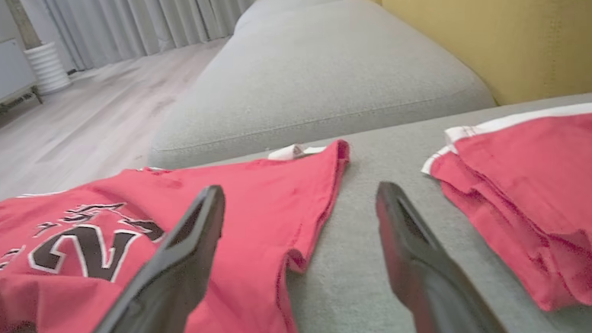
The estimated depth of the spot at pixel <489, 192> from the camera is 209 millimeters.
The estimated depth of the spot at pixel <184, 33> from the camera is 3527 millimeters.
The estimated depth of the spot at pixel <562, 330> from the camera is 163 millimeters.
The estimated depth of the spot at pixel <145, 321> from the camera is 66 millimeters.
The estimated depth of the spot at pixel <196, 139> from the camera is 574 millimeters.
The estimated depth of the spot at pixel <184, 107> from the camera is 671 millimeters.
